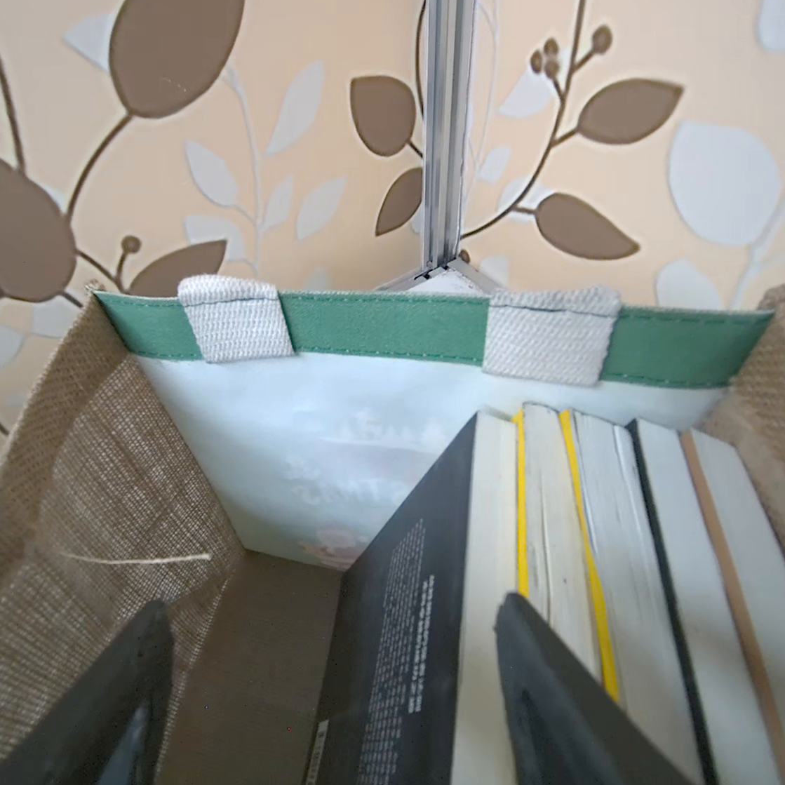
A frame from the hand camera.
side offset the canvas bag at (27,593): 4.2 inches left
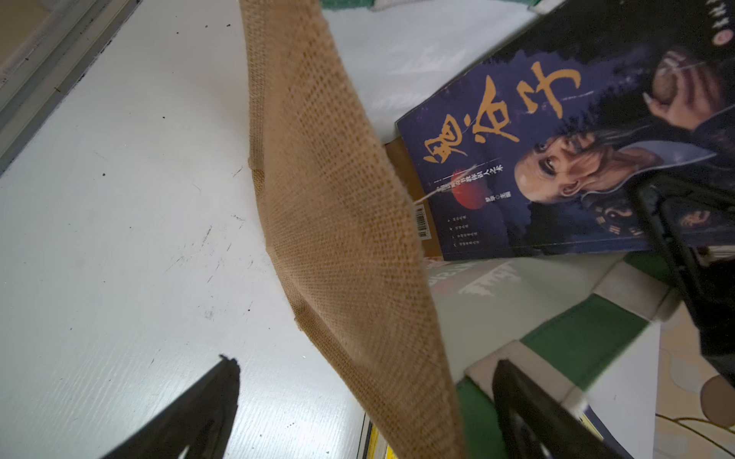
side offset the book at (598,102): 5.1 inches right
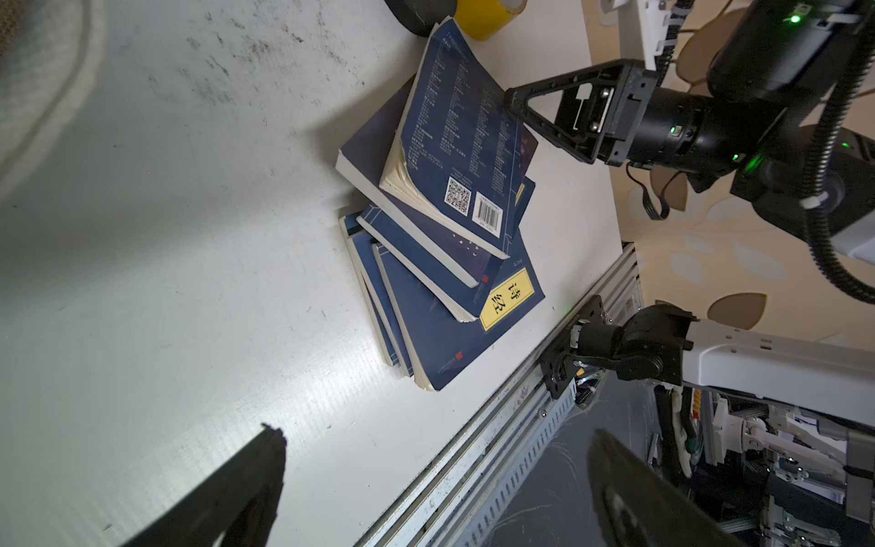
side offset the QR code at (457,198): 0.7 inches right
